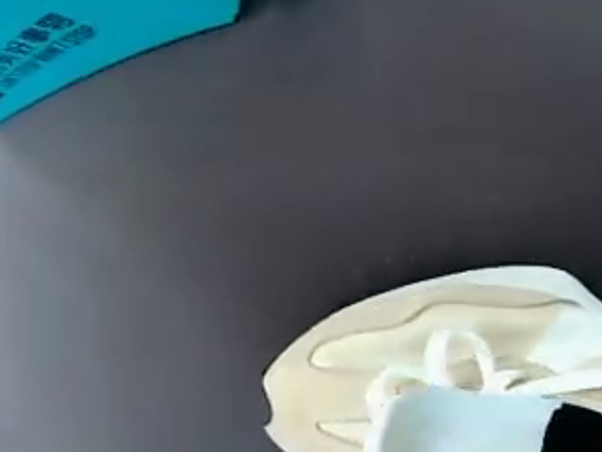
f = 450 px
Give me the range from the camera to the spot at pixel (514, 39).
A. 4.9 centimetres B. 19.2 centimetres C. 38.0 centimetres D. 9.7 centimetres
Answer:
B.
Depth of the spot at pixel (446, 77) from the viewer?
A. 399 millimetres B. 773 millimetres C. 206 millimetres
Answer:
C.
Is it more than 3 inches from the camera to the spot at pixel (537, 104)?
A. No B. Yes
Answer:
B.
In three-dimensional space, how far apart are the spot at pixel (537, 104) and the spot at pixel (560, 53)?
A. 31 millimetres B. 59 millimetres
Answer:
A.
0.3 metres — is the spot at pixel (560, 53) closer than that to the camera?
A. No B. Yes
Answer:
B.
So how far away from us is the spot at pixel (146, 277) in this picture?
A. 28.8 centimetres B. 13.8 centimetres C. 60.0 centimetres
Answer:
A.
